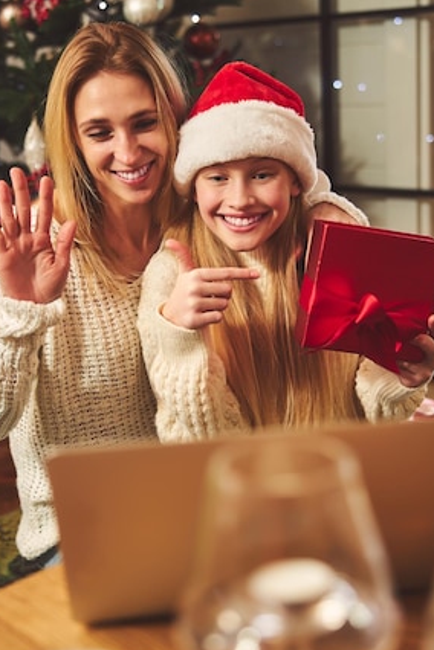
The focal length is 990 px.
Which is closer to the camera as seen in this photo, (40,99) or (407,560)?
(407,560)

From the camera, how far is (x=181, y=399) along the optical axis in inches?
54.8

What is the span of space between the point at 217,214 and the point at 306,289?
0.83 feet

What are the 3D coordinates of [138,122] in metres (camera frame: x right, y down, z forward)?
(-0.13, -0.33, 1.62)

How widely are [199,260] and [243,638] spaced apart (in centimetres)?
104

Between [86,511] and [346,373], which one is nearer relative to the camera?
[86,511]

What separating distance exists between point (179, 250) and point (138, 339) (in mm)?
237

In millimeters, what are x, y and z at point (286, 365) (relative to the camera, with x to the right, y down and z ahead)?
(104, 61, 1489)

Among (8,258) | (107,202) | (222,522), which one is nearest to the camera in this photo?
(222,522)

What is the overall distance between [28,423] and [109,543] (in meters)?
0.87

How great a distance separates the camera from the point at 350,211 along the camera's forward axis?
167 centimetres

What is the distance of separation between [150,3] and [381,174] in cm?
136

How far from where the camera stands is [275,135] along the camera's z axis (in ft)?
5.04

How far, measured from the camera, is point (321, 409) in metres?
1.48

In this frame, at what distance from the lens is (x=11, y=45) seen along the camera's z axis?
3.02 m

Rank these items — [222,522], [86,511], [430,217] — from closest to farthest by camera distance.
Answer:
[222,522] → [86,511] → [430,217]

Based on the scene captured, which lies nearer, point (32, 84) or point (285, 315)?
point (285, 315)

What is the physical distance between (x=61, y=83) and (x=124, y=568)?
1.04 metres

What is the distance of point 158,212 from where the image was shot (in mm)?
1673

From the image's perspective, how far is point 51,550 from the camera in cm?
155

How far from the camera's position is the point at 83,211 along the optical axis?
5.26 feet

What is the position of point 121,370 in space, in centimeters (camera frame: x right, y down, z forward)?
(-15, 7, 158)

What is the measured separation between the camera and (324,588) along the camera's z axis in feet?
1.77
